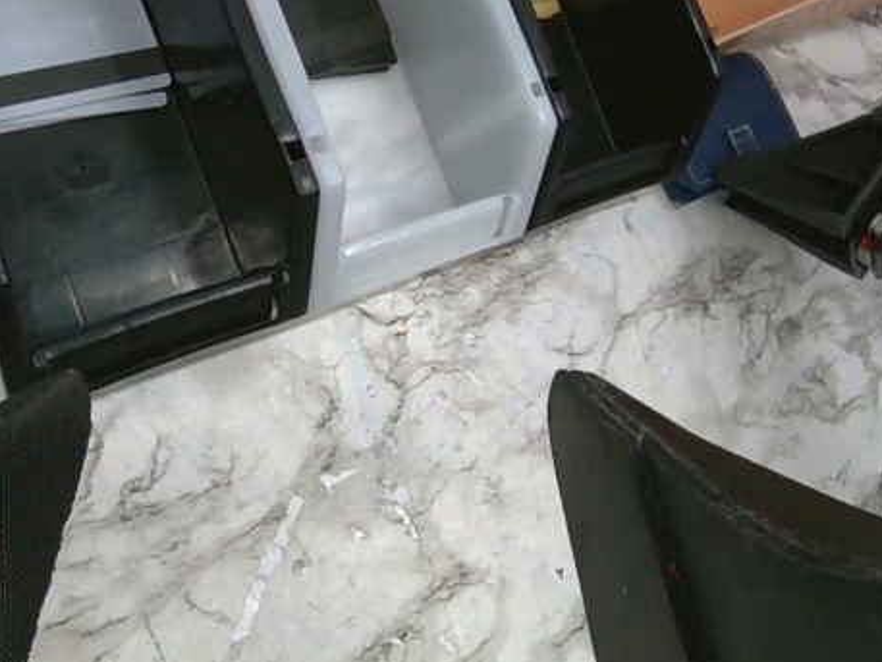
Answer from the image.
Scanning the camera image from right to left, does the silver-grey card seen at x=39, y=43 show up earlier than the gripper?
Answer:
no
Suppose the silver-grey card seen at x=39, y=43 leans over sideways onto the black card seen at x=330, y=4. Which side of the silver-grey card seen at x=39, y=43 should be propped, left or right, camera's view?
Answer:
right
